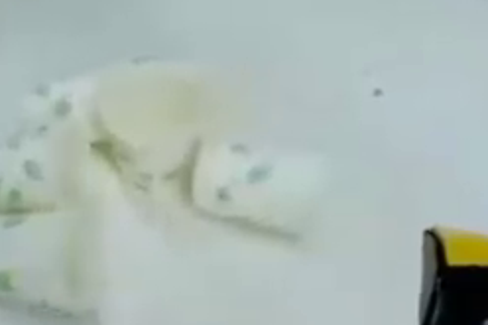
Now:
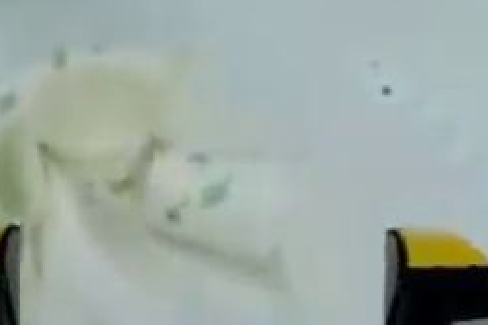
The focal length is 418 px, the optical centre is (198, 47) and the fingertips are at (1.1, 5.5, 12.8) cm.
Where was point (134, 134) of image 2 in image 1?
[184, 130]
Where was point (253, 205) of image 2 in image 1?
[295, 187]
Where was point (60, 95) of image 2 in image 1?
[120, 97]
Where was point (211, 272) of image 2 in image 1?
[254, 246]
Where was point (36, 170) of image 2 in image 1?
[88, 166]
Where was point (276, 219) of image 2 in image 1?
[309, 195]
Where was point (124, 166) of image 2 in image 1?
[177, 157]
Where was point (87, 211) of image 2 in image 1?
[137, 199]
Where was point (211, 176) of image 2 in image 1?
[253, 162]
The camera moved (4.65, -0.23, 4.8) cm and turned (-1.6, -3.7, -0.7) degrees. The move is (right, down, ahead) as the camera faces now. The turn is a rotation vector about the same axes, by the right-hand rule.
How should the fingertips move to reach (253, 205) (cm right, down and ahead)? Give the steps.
Match in image 1: (295, 187)
Lens distortion: large, but it has little effect on this depth
Without the rotation = (295, 187) rotated by (1.6, 3.7, 0.7) degrees = (321, 178)
Shift in x = 321 - 253 = 68 px
Pixels from centre = 321 - 198 = 123 px
Depth = (focal length × move right - pixels from centre × move ahead) / shift = (418 × 4.65 - 123 × 4.8) / 68 = (1943.7 - 590.4) / 68 = 1353.3 / 68 = 19.9 cm
Right of the camera ≈ 2.8 cm
Down from the camera ≈ 8.0 cm
From the fingertips = (right, down, depth) - fingertips = (2.8, 8.0, 19.9) - (1.1, 5.5, 12.8) = (1.7, 2.5, 7.1) cm
Between the fingers? no
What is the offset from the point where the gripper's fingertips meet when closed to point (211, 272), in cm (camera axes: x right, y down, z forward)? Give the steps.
Match in image 1: (254, 246)
Lens distortion: large, but it has little effect on this depth
Without the rotation = (254, 246) rotated by (1.6, 3.7, 0.7) degrees = (278, 235)
Shift in x = 278 - 211 = 67 px
Pixels from centre = 278 - 198 = 80 px
Depth = (focal length × move right - pixels from centre × move ahead) / shift = (418 × 4.65 - 80 × 4.8) / 67 = (1943.7 - 384) / 67 = 1559.7 / 67 = 23.3 cm
Right of the camera ≈ 0.8 cm
Down from the camera ≈ 14.0 cm
From the fingertips = (right, down, depth) - fingertips = (0.8, 14.0, 23.3) - (1.1, 5.5, 12.8) = (-0.3, 8.5, 10.5) cm
Between the fingers? no
